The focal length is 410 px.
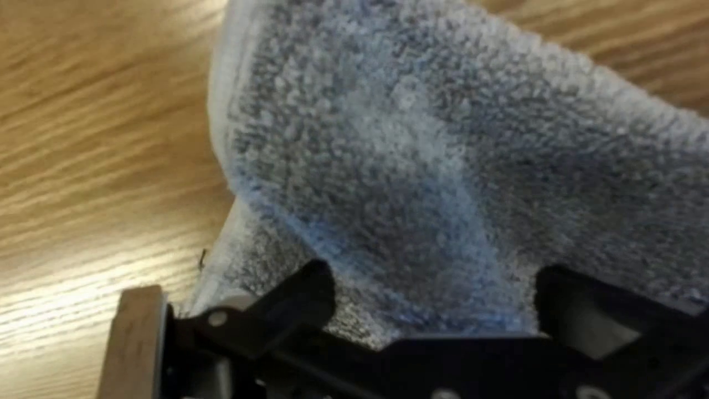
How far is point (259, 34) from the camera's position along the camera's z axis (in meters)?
0.121

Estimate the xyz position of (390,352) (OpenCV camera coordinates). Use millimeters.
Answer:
(7, 30, 82)

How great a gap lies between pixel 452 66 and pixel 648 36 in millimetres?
53

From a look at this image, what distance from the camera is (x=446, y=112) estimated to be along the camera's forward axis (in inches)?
4.77

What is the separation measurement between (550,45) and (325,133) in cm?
6.8

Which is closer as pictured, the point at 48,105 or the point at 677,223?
the point at 677,223

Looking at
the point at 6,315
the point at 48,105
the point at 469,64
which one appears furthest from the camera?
the point at 6,315

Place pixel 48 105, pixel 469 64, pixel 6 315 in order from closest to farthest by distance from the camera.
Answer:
pixel 469 64 < pixel 48 105 < pixel 6 315

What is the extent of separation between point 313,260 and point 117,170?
7.7 centimetres

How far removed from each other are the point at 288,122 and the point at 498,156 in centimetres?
6.5

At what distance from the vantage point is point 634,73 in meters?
0.114

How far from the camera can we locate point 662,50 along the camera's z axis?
4.40 inches

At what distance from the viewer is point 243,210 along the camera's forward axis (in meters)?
0.139

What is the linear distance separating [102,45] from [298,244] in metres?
0.091

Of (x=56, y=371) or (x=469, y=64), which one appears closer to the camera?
(x=469, y=64)

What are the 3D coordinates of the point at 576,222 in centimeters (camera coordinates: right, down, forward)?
(6.8, 0.7, 12.7)

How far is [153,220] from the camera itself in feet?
0.486

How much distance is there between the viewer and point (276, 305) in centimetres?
10.6

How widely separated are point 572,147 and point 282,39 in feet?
0.294

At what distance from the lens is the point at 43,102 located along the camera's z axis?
140mm

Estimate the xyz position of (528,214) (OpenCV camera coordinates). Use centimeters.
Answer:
(5.4, 0.4, 12.9)

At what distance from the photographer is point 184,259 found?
0.151 m

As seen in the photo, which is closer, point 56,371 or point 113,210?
point 113,210
